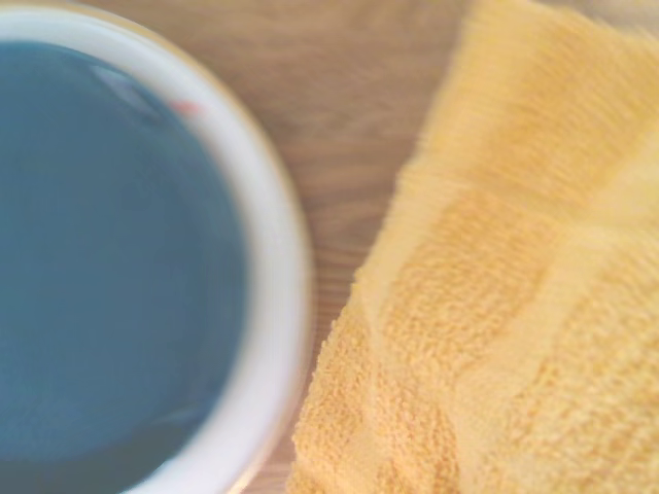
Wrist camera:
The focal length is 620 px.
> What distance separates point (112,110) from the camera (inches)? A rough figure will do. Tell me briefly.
Roughly 11 inches.
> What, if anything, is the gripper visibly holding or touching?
Nothing visible; no gripper is in view.
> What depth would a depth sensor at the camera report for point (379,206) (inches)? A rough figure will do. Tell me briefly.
Maybe 11 inches.
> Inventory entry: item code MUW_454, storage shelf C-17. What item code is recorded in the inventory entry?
The recorded item code is MUW_454.
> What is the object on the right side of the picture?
A yellow terry cloth or towel.
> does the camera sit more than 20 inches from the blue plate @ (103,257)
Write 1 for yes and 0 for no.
0
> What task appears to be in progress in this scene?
The task is not certain from this single image, but it may involve handling the items on the wooden surface.
